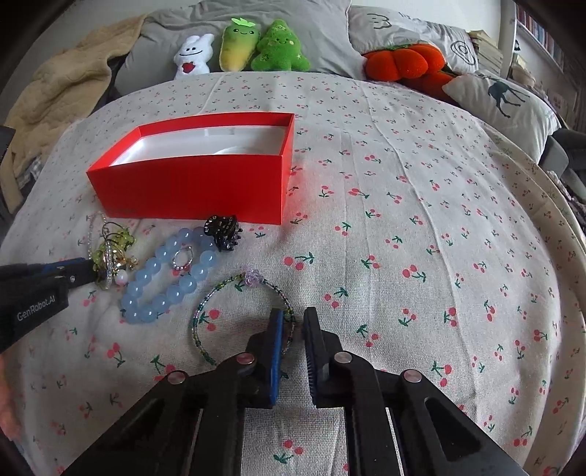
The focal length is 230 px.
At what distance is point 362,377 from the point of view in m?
0.066

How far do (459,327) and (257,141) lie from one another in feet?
0.692

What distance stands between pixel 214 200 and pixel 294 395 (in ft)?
0.432

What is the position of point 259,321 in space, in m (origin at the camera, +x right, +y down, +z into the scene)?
(-0.019, 0.035, 0.119)

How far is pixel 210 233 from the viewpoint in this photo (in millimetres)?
144

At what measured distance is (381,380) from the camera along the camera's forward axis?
0.226 feet

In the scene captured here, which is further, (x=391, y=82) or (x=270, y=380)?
(x=391, y=82)

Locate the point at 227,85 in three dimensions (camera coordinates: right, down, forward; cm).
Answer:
(-13.0, -33.7, 33.3)

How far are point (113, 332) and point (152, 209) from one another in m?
0.102

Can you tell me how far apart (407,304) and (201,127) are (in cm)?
23.4

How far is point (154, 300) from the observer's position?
0.121 meters

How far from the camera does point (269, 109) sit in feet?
0.957

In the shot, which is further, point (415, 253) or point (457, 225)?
point (457, 225)

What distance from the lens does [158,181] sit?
134 millimetres

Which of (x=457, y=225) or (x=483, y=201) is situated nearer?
(x=457, y=225)

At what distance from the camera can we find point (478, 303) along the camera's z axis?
0.409 ft

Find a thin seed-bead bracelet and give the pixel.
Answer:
(234,293)

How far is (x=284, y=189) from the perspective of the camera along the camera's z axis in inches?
6.22
